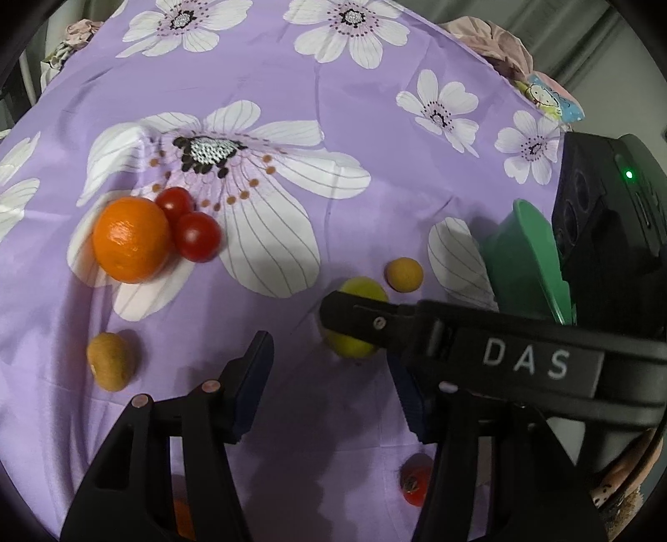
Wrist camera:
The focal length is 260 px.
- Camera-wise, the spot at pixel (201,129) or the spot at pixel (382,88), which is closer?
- The spot at pixel (201,129)
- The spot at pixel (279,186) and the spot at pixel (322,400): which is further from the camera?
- The spot at pixel (279,186)
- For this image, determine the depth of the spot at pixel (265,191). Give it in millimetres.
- About 163 millimeters
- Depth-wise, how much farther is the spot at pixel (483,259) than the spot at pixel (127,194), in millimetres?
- About 93 millimeters
